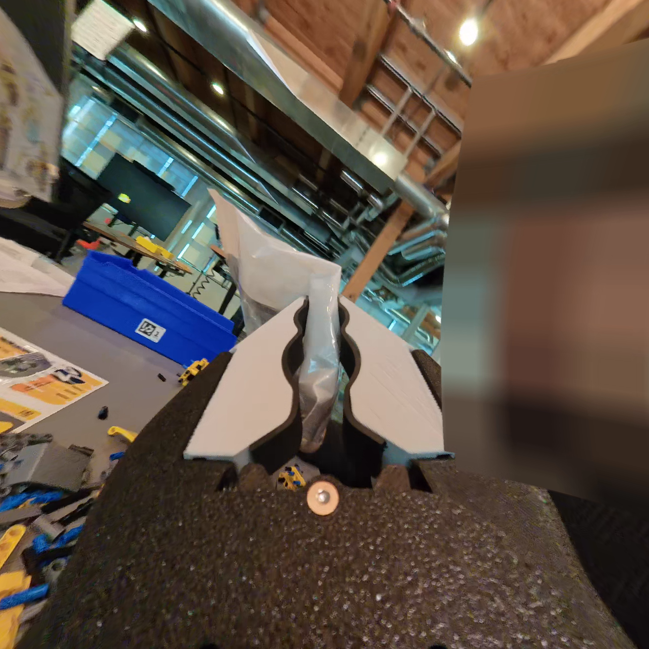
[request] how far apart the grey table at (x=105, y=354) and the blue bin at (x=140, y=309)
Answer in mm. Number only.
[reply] 121
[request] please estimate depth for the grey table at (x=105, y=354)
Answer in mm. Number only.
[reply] 390
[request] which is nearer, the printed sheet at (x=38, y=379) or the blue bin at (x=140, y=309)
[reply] printed sheet
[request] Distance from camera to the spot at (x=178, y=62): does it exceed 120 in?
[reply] Yes
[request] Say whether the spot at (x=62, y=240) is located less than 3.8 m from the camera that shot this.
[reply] Yes
